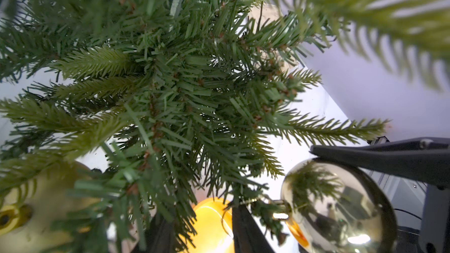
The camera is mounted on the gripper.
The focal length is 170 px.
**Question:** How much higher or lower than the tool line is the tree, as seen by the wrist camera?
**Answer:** The tree is 0.052 metres up.

